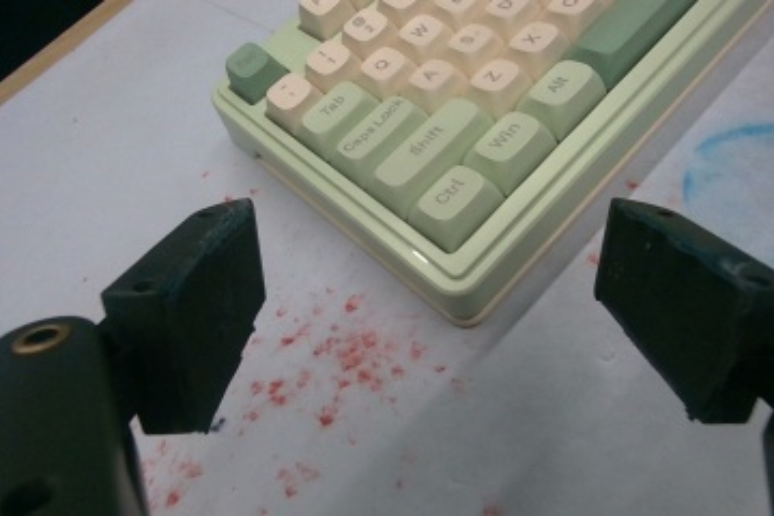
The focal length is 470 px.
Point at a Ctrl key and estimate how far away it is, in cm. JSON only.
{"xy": [461, 198], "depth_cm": 12.6}
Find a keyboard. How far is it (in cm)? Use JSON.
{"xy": [448, 117], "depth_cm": 14.0}
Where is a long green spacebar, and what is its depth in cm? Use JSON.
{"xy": [633, 26], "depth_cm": 13.8}
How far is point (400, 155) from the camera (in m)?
0.138
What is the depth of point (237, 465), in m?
0.137
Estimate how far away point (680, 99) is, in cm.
15.0
